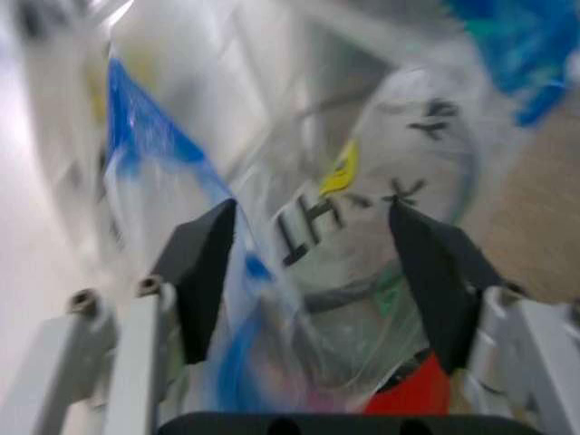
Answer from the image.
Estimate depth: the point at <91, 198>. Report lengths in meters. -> 0.377 m
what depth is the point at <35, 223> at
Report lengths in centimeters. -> 35.4 cm
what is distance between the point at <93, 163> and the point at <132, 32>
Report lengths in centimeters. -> 14.4 cm
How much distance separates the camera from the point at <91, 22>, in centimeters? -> 37.0 cm
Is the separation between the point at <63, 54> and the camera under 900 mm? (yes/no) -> yes
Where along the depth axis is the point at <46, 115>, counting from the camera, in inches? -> 13.6 in
